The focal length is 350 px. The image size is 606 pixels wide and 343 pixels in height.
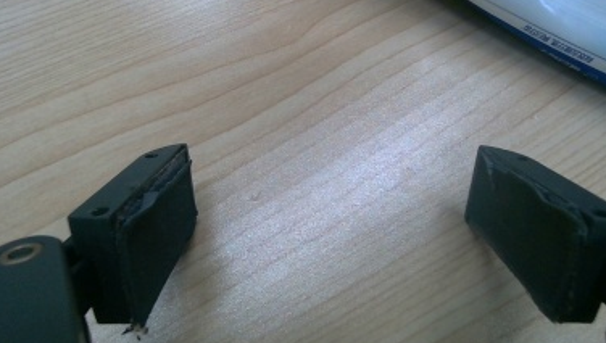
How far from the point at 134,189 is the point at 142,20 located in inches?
3.84

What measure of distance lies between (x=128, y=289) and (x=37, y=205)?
64 mm

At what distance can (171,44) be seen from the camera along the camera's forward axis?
13.3cm

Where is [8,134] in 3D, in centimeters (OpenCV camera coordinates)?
(-9.8, -1.2, 11.7)

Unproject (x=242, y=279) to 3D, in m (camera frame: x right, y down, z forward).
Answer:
(-0.017, 0.030, 0.098)

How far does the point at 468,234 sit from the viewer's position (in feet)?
0.340

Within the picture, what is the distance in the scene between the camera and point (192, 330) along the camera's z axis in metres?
0.093

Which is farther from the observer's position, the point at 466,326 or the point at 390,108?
the point at 390,108

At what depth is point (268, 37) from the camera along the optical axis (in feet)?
0.440

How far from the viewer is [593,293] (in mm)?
64

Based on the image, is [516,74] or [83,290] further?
[516,74]

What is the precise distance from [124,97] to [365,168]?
8.7 centimetres

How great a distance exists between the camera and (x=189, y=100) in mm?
122

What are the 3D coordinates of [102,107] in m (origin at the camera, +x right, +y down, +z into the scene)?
(-0.069, -0.022, 0.121)

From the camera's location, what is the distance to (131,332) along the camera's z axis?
9.3 centimetres

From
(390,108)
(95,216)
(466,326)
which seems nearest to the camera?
(95,216)

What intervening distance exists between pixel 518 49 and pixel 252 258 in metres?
0.126

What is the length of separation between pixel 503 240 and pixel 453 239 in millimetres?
23

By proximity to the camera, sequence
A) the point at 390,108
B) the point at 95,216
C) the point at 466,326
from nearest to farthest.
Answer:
the point at 95,216, the point at 466,326, the point at 390,108

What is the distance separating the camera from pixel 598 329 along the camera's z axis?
8.6 cm

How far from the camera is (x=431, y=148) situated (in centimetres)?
11.5

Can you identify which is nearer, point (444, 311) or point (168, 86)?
point (444, 311)
